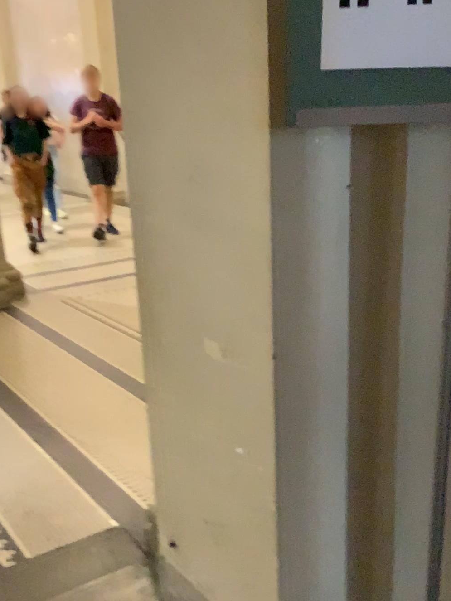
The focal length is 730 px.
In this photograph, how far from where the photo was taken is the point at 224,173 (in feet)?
4.78

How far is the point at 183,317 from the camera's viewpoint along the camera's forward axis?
169cm

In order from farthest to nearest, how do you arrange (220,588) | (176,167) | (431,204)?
(220,588) → (176,167) → (431,204)

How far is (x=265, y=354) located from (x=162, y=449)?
0.59 metres

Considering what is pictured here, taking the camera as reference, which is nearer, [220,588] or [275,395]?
[275,395]

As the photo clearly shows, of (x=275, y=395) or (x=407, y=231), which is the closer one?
(x=407, y=231)

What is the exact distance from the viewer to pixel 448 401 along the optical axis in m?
1.47

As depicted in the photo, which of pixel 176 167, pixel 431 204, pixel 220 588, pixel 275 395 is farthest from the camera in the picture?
pixel 220 588

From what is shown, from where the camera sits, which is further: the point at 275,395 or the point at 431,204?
the point at 275,395

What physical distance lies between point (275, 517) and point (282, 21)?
3.22 ft

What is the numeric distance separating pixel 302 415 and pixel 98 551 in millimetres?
1247

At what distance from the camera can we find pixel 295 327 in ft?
4.82

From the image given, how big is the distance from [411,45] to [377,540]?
3.33 feet

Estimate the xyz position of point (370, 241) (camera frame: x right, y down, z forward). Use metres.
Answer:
(0.28, -0.11, 1.42)

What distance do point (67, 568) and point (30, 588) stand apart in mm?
141

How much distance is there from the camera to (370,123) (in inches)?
43.9

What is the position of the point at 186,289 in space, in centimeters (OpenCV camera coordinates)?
(-9, -2, 166)

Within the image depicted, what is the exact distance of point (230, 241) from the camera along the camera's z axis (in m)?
1.48

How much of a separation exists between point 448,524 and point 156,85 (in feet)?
3.72

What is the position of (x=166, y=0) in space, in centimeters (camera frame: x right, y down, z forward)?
(-12, -60, 150)

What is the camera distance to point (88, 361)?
428 cm

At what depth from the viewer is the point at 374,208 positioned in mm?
1389

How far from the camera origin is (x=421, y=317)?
1.43 meters
